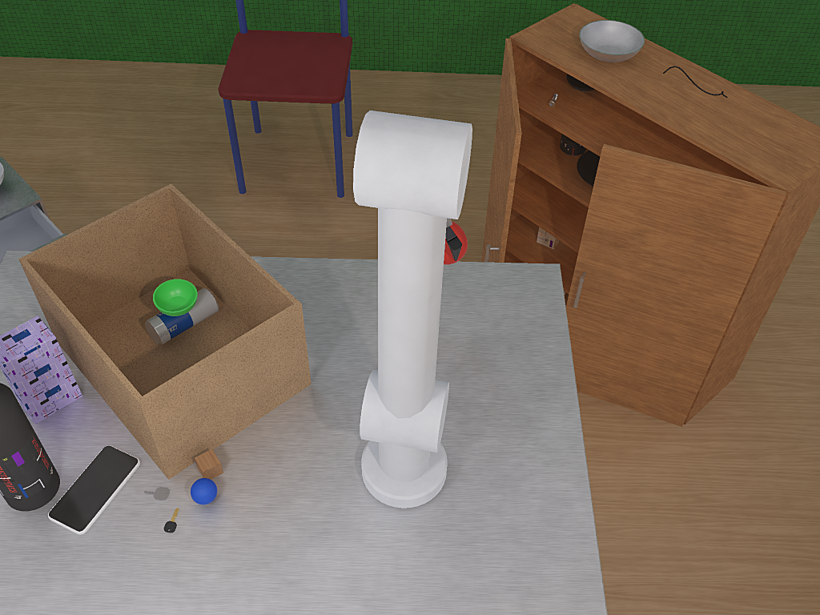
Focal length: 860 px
Depth comparison of the box seen at <37, 369> and the point at <270, 69>: the farther is the point at <270, 69>.
From the look of it, the key seen at <159, 493> is 1.42 meters from the camera.
The Euclidean distance from the key seen at <159, 493> to the point at <491, 257> measures 1.46 meters.
The camera sees the bowl seen at <175, 297> at a depth of 1.63 meters.
